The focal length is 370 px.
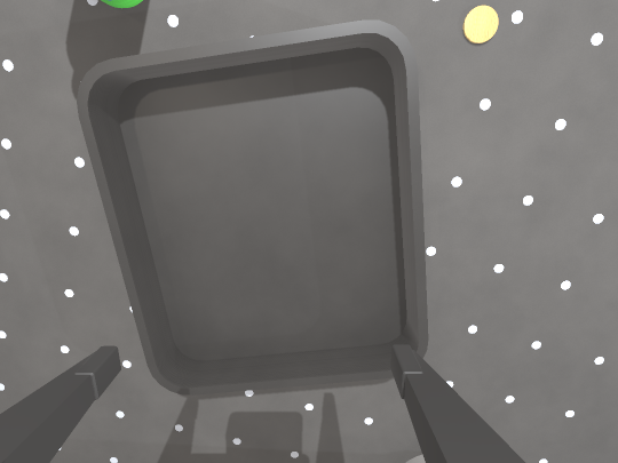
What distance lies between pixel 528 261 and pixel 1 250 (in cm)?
41.1

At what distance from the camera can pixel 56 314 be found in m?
0.301

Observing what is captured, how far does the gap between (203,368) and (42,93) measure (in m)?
0.235

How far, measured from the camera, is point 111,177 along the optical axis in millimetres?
241

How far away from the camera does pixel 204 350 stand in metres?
0.304

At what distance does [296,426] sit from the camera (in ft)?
1.067

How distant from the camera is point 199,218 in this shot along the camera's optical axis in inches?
10.88

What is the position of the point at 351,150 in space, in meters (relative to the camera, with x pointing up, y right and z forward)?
(0.057, 0.030, 0.263)

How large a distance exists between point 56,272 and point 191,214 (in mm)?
125

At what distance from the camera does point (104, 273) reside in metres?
0.292

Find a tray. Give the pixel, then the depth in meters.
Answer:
[266,205], 0.273 meters

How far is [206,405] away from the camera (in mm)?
321

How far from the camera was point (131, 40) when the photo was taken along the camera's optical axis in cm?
25.0

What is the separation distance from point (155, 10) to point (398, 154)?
18.8 cm

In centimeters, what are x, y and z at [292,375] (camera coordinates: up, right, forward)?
(-10.8, -1.3, 27.3)

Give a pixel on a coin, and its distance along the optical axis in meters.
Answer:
(481, 24), 0.243 meters

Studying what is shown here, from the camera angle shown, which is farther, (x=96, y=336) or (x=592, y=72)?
(x=96, y=336)

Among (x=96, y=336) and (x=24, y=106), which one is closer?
(x=24, y=106)
